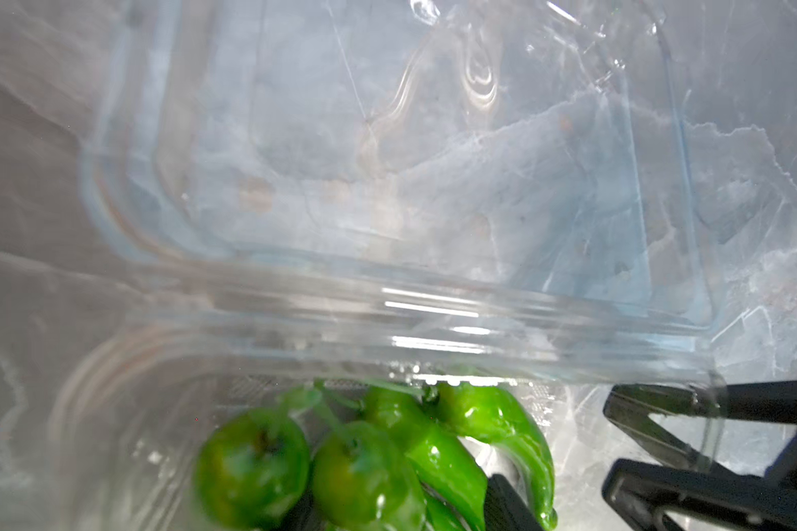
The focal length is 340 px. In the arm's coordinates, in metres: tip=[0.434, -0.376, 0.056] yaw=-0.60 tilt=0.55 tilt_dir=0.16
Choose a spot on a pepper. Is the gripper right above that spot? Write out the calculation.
Pepper: pixel (366, 486)
Going straight down, the gripper lands at: (409, 494)
Gap right in the picture ≈ -0.013 m
Gap up in the picture ≈ 0.009 m
Picture right, in the arm's axes = (cos(yaw), sin(yaw)) = (cos(-0.60), sin(-0.60)) = (0.825, -0.565)
Picture up, in the arm's axes = (-sin(yaw), cos(yaw)) = (0.565, 0.825)
Move = gap right × picture right + gap up × picture up = -0.013 × (0.825, -0.565) + 0.009 × (0.565, 0.825) = (-0.006, 0.015) m
Target = tip + move = (0.434, -0.376) + (-0.006, 0.015) = (0.428, -0.361) m
Distance to move = √((-0.006)² + 0.015²) = 0.016 m
Lined up (within 0.02 m)? 0.016 < 0.02, so yes
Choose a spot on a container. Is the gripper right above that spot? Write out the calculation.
Container: pixel (386, 189)
Going straight down, the gripper lands at: (409, 494)
Gap right in the picture ≈ 0.007 m (measured in the arm's xy plane; from this camera angle, the point appears left of the landing spot)
Gap up in the picture ≈ 0.084 m
Picture right, in the arm's axes = (cos(yaw), sin(yaw)) = (cos(-0.60), sin(-0.60)) = (0.825, -0.565)
Picture up, in the arm's axes = (-sin(yaw), cos(yaw)) = (0.565, 0.825)
Move = gap right × picture right + gap up × picture up = 0.007 × (0.825, -0.565) + 0.084 × (0.565, 0.825) = (0.053, 0.065) m
Target = tip + move = (0.434, -0.376) + (0.053, 0.065) = (0.487, -0.311) m
Distance to move = √(0.053² + 0.065²) = 0.084 m
Lined up (within 0.02 m)? 0.084 ≥ 0.02, so no
